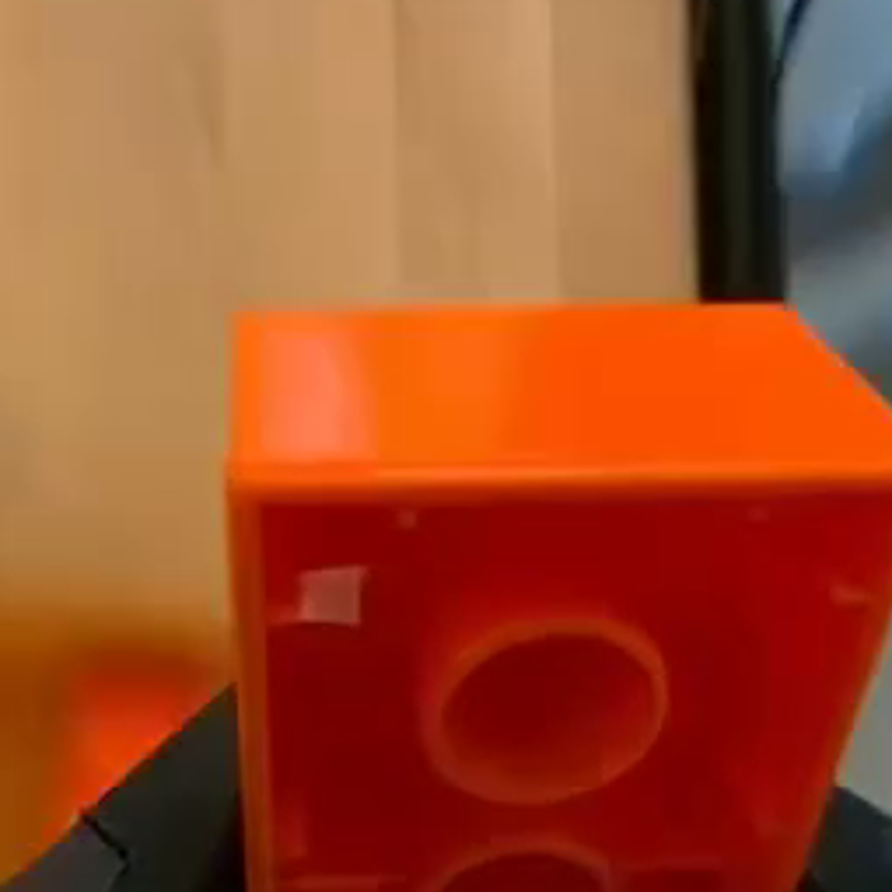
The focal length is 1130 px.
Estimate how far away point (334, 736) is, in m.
0.064
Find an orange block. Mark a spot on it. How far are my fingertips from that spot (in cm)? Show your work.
Where the fingertips would meet: at (437, 730), depth ≈ 11.0 cm
Orange block: at (582, 505), depth ≈ 5.7 cm
Ahead = object depth - fingertip depth = 5.7 - 11.0 = -5.3 cm
Right of the fingertips ≈ 0.2 cm
Down from the fingertips ≈ -2.0 cm
Straight-line distance = √(ahead² + right² + down²) = √((-5.3)² + 0.2² + (-2.0)²) = 5.7 cm
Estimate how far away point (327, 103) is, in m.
0.320
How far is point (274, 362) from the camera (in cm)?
6.7
